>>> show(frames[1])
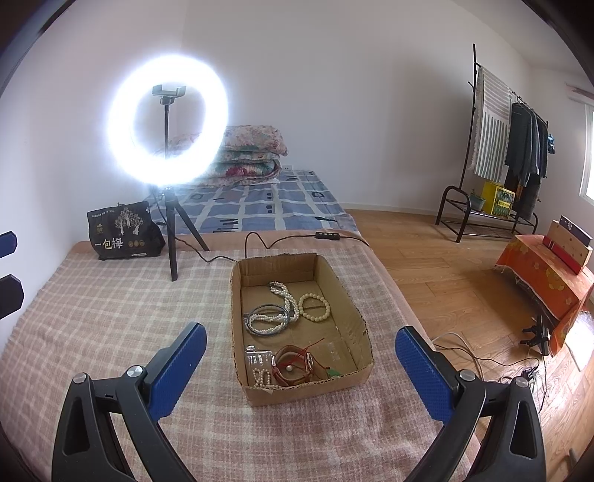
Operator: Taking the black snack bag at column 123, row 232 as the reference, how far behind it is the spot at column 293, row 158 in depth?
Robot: 3.6ft.
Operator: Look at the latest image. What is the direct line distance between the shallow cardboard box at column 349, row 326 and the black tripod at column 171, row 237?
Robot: 1.3ft.
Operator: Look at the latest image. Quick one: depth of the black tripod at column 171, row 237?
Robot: 1.5ft.
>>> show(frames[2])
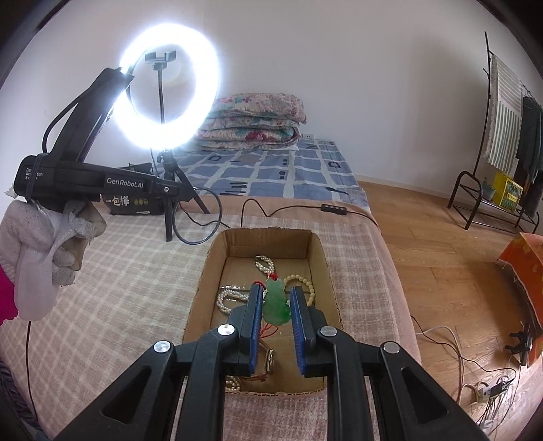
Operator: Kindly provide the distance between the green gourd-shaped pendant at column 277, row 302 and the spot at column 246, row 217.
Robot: 1.3ft.
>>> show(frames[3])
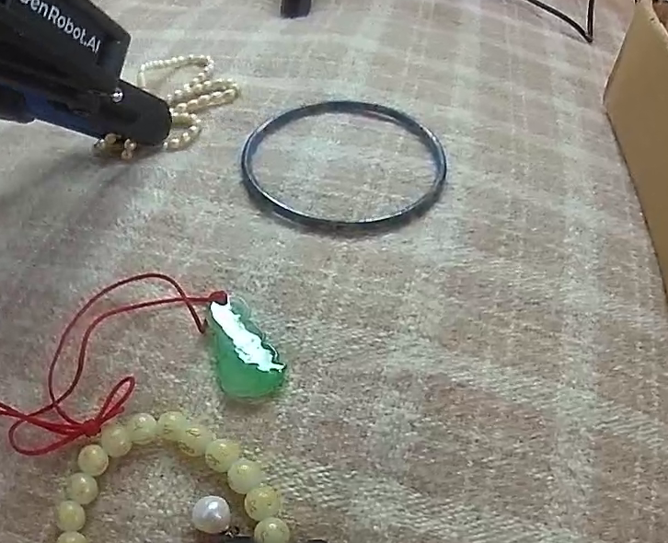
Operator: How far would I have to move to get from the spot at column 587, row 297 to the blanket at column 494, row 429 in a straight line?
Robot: 0.2ft.
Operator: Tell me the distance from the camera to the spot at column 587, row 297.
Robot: 0.6ft.
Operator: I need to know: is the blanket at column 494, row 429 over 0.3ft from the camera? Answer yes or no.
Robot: Yes.
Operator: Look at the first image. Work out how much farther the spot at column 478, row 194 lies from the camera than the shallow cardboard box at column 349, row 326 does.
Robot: 4.1ft.
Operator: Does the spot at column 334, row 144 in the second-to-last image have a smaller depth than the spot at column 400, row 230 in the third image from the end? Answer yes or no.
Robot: Yes.
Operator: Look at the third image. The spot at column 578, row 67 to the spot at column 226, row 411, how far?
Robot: 0.8ft.
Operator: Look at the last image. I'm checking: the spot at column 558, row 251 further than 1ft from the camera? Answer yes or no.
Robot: No.
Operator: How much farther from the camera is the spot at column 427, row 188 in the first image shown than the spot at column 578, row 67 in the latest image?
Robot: 4.9ft.
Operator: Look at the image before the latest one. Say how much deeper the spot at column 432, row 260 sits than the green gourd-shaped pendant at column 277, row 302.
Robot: 2.4ft.
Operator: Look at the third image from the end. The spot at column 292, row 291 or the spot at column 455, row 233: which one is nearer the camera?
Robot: The spot at column 292, row 291.
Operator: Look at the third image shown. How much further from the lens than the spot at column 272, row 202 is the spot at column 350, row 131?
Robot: 0.1ft.
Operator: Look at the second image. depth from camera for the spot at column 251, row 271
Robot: 1.2ft.
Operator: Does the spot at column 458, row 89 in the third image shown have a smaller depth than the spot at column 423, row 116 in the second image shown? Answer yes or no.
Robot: Yes.
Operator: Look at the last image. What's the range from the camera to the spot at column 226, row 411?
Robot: 0.4ft.
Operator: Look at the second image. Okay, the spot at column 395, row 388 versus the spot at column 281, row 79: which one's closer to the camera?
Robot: The spot at column 395, row 388.
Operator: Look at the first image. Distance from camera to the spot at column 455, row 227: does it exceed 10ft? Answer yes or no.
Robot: No.
